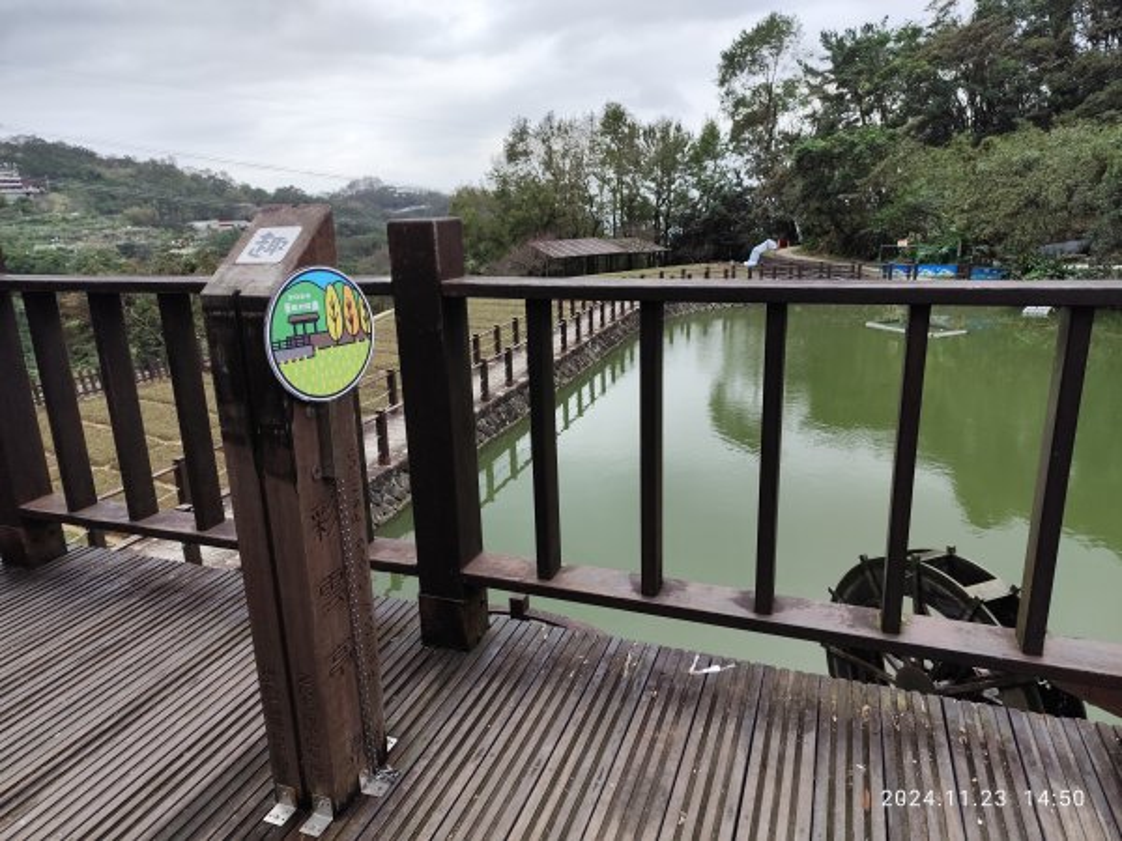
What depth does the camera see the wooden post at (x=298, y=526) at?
Looks like 1.51 m.
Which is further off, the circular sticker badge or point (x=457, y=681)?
It would be point (x=457, y=681).
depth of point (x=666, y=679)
I'd estimate 1.93 m.
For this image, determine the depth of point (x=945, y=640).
Its depth is about 1.77 m.
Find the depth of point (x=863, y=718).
It's 1.79 m away.
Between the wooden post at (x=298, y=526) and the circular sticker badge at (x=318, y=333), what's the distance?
Straight line: 0.32 m.
